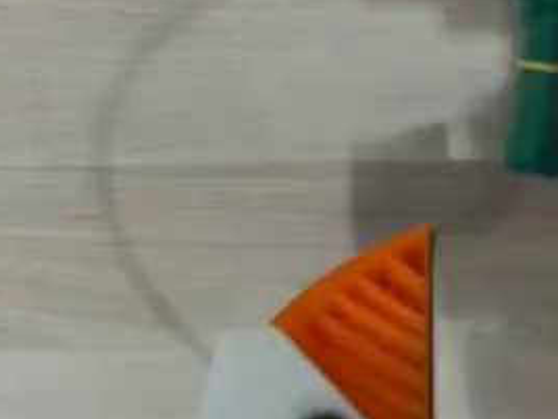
Prompt: What's the camera depth reading for the spot at (x=394, y=161)? Measure in cm. Tell me briefly.
Response: The distance from the camera to the spot at (x=394, y=161) is 34.4 cm.

Prompt: How much distance separates the camera from the spot at (x=196, y=253)? Measure in cm. Tell me briefly.
Response: The z-distance from the camera to the spot at (x=196, y=253) is 37.0 cm.

Prompt: Determine the distance from the vegetable seen at (x=548, y=44) to the spot at (x=103, y=367). Measure in cm. Tell me briefly.
Response: The Euclidean distance from the vegetable seen at (x=548, y=44) to the spot at (x=103, y=367) measures 25.6 cm.

Prompt: Check if the vegetable seen at (x=548, y=44) is closer to camera than the spot at (x=144, y=217).
Response: Yes.

